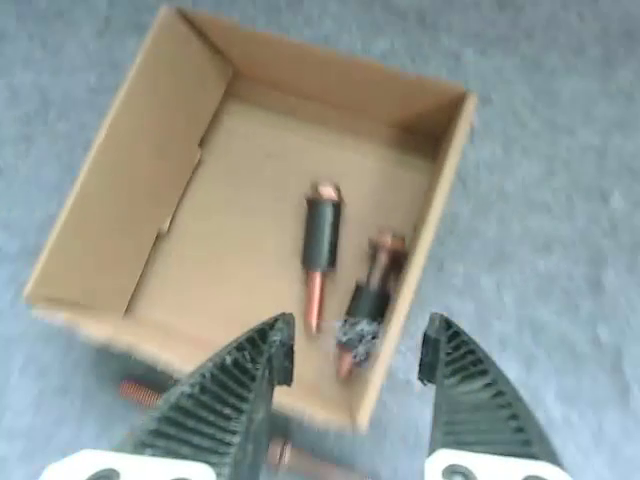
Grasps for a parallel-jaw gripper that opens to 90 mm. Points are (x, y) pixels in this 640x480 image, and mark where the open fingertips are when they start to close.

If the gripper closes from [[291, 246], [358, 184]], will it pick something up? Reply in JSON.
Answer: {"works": false, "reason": "slips"}

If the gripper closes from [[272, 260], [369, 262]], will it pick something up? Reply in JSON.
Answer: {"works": false, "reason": "blocked"}

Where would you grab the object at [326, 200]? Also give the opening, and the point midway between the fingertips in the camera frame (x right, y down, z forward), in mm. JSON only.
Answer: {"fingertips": [[280, 212], [370, 217]], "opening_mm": 48, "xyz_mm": [-3, -13, 236]}

